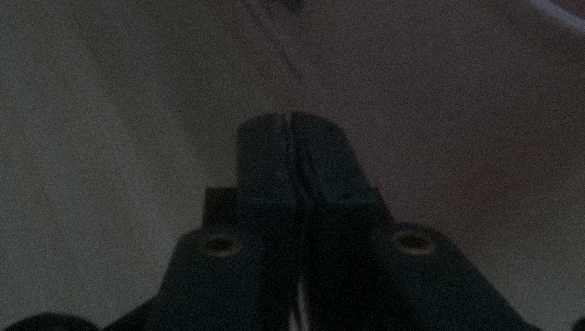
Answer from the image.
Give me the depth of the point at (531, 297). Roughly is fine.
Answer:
8 in
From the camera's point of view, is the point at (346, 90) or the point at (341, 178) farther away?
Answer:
The point at (346, 90)
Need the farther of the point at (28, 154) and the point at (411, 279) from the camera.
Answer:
The point at (28, 154)
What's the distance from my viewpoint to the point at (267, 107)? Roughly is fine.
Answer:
9 in
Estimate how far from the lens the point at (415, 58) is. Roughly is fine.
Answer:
5 in
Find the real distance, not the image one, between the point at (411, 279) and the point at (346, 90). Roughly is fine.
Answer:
4 in
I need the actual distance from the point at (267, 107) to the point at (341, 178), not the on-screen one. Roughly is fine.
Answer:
6 in
